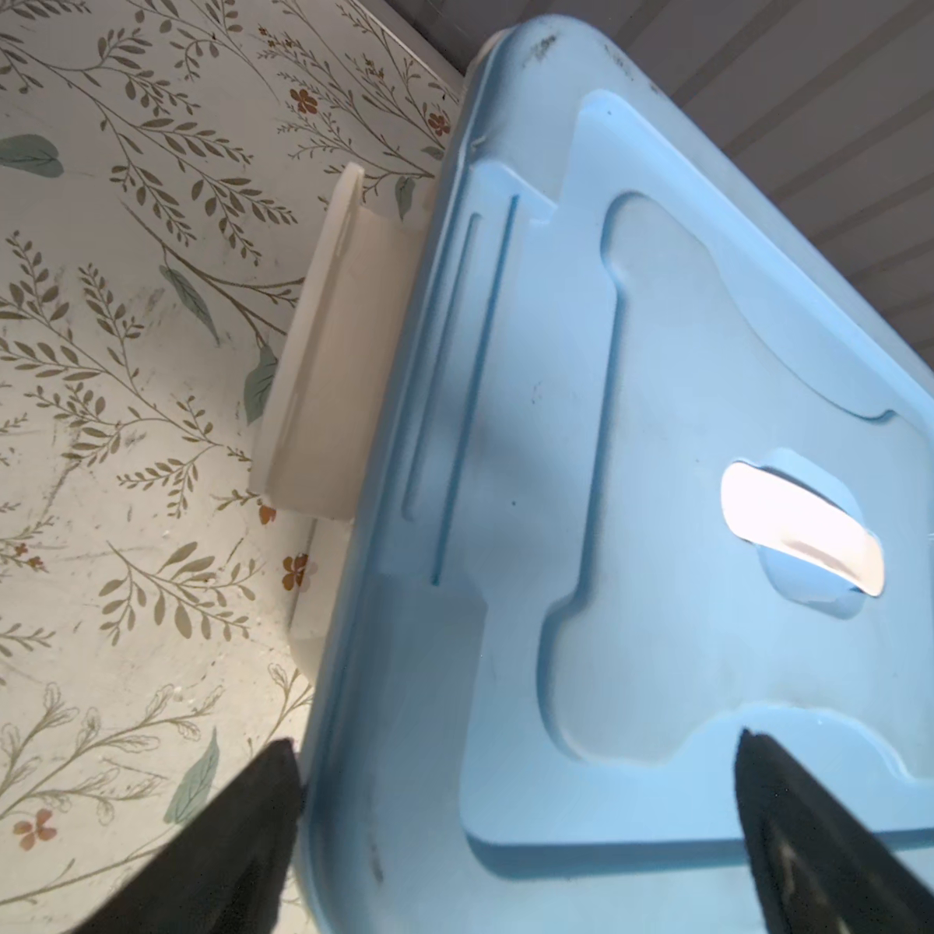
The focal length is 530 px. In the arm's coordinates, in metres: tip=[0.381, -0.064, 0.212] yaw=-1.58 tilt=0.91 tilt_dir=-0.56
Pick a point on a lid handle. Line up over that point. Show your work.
Lid handle: pixel (804, 535)
Going straight down, the gripper lands at: (461, 750)
Error right in the picture ≈ 0.144 m
Error up in the picture ≈ 0.053 m
Picture right, in the arm's axes = (cos(yaw), sin(yaw)) = (cos(-1.58), sin(-1.58)) = (-0.009, -1.000)
Picture up, in the arm's axes = (-sin(yaw), cos(yaw)) = (1.000, -0.009)
Move = error right × picture right + error up × picture up = 0.144 × (-0.009, -1.000) + 0.053 × (1.000, -0.009) = (0.052, -0.144) m
Goal = tip + move = (0.381, -0.064) + (0.052, -0.144) = (0.433, -0.208) m
Distance to move = √(0.052² + (-0.144)²) = 0.153 m
Lined up before the move (within 0.02 m)? 0.153 ≥ 0.02, so no
